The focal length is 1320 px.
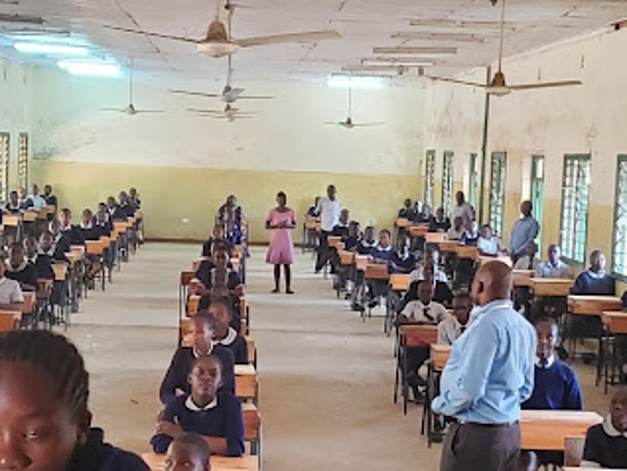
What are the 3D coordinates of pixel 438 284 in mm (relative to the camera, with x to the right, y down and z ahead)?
(1113, 440, 11701)

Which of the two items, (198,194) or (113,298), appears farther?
(198,194)

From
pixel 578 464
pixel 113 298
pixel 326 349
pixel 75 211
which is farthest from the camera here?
pixel 75 211

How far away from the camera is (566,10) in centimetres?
1307

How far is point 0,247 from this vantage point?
18.3 m

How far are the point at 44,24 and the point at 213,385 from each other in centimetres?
1121

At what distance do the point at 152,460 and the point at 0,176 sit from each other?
19.5 metres

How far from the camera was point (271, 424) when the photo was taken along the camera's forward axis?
31.7ft

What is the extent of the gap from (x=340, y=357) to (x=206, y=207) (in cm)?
1539

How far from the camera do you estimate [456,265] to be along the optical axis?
16.9m

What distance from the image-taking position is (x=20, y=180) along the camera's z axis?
88.0 feet

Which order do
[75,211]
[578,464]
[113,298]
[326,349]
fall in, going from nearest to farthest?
[578,464] < [326,349] < [113,298] < [75,211]

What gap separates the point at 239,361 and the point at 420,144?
20105 millimetres

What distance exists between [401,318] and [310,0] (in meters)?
3.69

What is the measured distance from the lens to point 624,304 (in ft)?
38.8

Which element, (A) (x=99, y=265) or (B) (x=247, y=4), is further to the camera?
(A) (x=99, y=265)

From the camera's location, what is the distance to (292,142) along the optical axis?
27817mm

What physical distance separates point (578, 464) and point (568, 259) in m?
10.2

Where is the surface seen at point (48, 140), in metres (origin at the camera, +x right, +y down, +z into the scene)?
(-5.58, -1.99, 27.83)

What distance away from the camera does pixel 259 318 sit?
51.6 ft

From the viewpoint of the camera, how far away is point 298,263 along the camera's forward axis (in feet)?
78.3

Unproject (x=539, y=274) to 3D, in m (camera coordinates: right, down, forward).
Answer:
(2.42, 0.43, 14.14)

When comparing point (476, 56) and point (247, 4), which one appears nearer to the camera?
point (247, 4)
